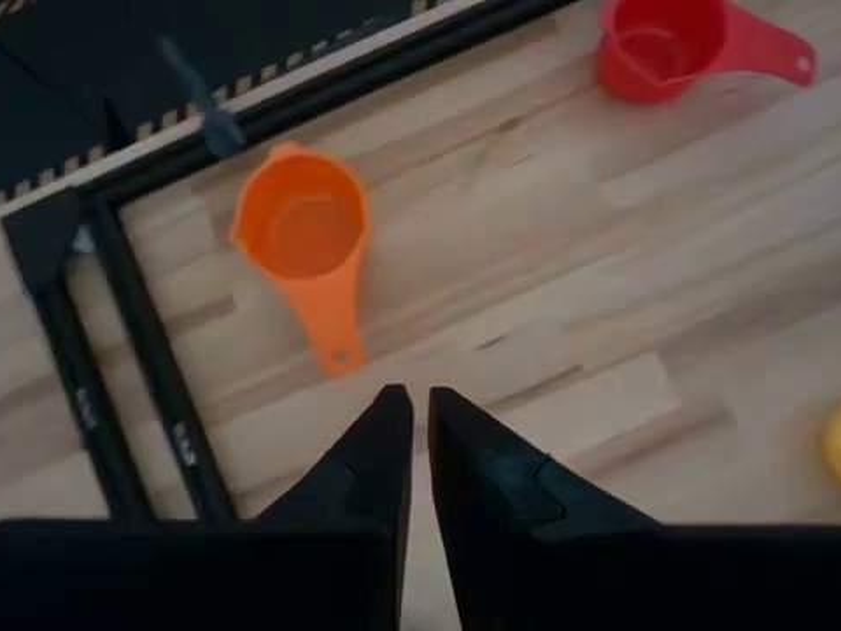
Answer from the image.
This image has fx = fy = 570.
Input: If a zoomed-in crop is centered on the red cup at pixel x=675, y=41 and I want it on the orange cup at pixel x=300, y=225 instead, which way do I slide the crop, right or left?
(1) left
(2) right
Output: 1
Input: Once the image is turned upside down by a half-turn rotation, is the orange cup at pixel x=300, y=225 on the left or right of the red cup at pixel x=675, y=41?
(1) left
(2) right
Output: 2
